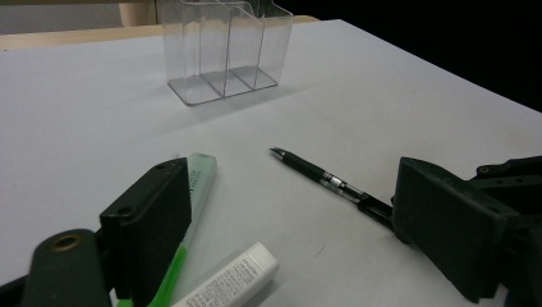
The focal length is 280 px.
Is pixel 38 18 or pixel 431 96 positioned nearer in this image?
pixel 431 96

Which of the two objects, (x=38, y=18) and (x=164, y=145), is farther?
(x=38, y=18)

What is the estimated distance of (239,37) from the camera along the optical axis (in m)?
0.273

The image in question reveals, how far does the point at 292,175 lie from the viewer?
24.3 cm

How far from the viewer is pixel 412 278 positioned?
0.191m

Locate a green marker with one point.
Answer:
[194, 192]

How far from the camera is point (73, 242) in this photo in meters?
0.061

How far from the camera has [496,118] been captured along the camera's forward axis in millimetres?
403

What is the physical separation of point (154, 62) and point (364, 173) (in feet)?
0.934

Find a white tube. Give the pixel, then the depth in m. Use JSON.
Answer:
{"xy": [233, 283], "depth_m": 0.147}

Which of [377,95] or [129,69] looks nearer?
[129,69]

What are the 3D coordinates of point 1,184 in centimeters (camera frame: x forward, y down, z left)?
(18.7, 2.1, 18.3)

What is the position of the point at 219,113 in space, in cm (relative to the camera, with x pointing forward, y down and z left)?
(29.2, -4.3, 5.4)

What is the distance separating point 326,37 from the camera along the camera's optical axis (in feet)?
1.745

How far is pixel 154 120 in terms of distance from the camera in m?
0.265

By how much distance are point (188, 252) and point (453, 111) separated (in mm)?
400

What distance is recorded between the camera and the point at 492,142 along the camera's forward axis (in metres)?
0.349

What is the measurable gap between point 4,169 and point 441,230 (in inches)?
10.42

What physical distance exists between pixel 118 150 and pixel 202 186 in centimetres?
8.6
